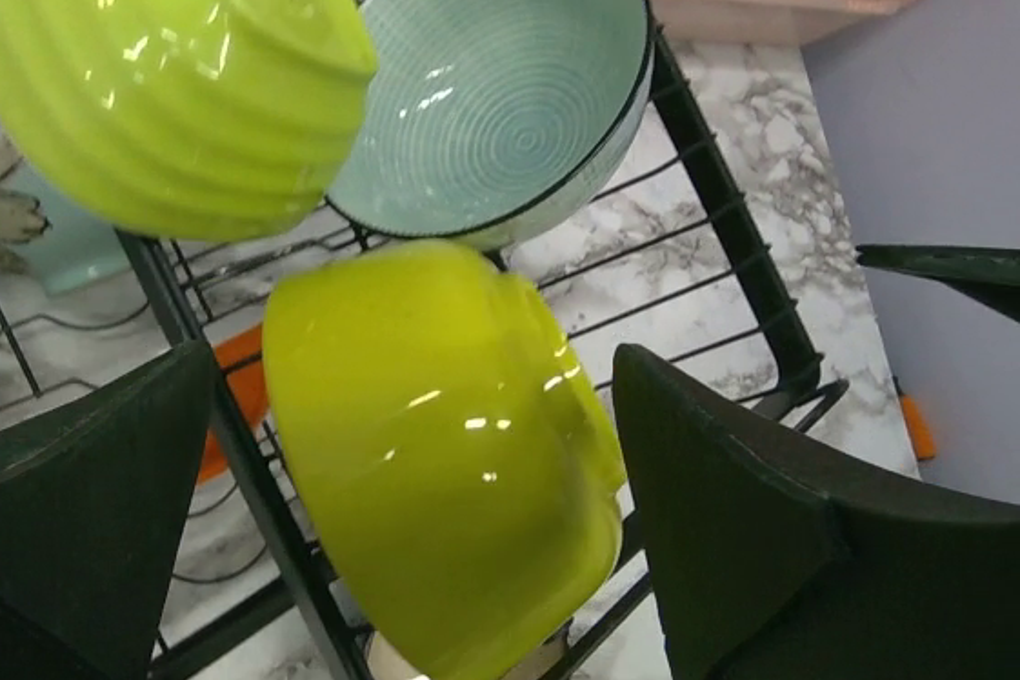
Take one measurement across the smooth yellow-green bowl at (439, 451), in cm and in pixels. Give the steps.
True size: about 9.8 cm
Edges: (354, 259), (545, 641)
Apparent size = sqrt((545 - 354)^2 + (641 - 259)^2) = 427 px
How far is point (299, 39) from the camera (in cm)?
16.1
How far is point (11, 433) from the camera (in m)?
0.096
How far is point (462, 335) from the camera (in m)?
0.155
